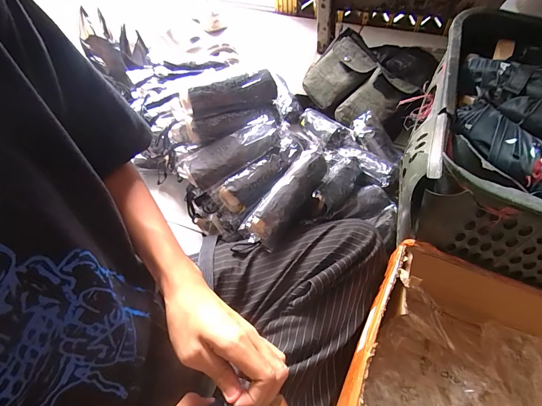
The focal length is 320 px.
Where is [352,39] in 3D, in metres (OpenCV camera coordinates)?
(0.201, -0.403, 0.778)

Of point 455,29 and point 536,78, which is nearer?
point 536,78

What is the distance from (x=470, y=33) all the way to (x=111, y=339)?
2.025 feet

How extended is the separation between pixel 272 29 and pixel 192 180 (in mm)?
998

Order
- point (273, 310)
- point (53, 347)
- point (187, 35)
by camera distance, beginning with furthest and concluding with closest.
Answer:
point (187, 35) > point (273, 310) > point (53, 347)

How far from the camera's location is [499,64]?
0.41m

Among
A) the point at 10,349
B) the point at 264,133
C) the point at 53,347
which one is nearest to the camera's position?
the point at 10,349

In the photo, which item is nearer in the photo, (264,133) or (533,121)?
(533,121)

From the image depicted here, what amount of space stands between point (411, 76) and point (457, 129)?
460 millimetres

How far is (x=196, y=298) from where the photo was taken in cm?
30.6

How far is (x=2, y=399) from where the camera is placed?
0.669 feet

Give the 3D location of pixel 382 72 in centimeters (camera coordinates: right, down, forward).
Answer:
(25.5, -29.9, 71.9)

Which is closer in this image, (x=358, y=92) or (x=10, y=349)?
(x=10, y=349)

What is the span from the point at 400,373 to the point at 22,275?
502 millimetres

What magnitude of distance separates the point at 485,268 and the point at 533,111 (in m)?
0.20

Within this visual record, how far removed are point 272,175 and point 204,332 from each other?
0.32 metres

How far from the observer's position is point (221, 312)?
0.30m

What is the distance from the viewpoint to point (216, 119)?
0.57 metres

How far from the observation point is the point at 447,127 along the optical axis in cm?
38.1

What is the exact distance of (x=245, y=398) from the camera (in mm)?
273

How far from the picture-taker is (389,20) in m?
1.06

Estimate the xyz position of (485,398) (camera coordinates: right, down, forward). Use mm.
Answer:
(315, 287, 463)

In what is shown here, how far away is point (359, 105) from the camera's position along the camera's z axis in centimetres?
74.9
